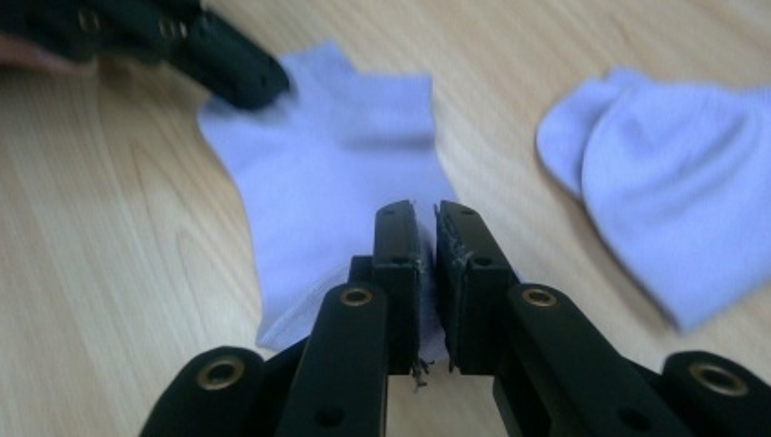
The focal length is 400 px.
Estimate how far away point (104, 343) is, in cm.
14.2
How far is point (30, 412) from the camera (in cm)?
13.5
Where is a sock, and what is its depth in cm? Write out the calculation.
Location: (328, 155)
Edge pixels: (245, 211), (437, 160)
Apparent size = √((437 - 245)² + (211 - 160)²) = 199 px
True size ≈ 8.1 cm
Distance from the camera = focal length × true size / apparent size = 400 × 8.1 / 199 = 16.3 cm
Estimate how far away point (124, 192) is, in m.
0.164
